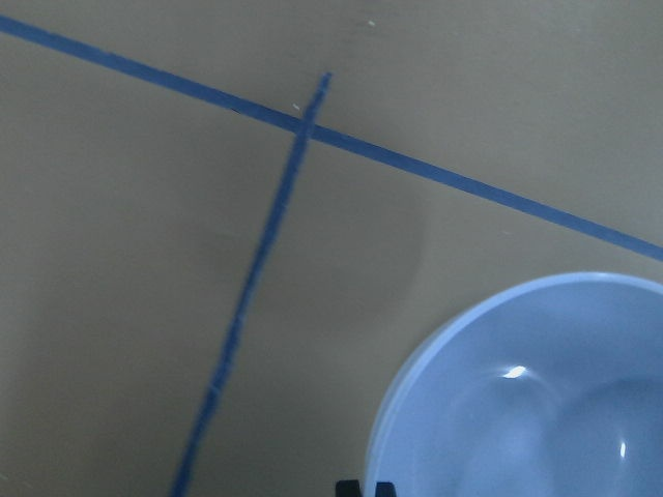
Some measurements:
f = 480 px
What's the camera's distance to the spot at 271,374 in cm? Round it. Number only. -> 31
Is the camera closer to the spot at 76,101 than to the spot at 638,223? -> Yes
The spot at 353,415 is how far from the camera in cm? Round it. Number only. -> 32
